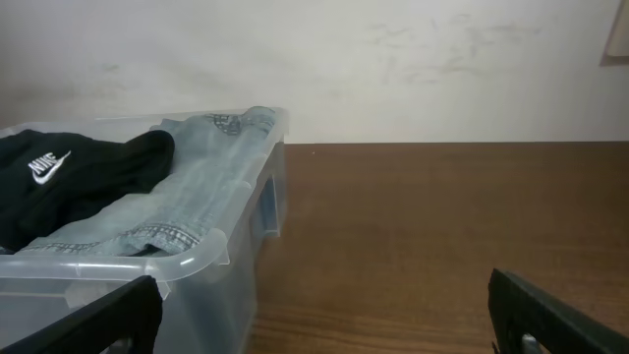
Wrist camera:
Euclidean distance, fingertips → the black garment near column 69, row 177? I need it in centimetres. Number only.
=> 28.7
What is the Euclidean distance from the gripper fingertips to the denim near column 198, row 187? I need it in centimetres. Number only.
=> 19.3
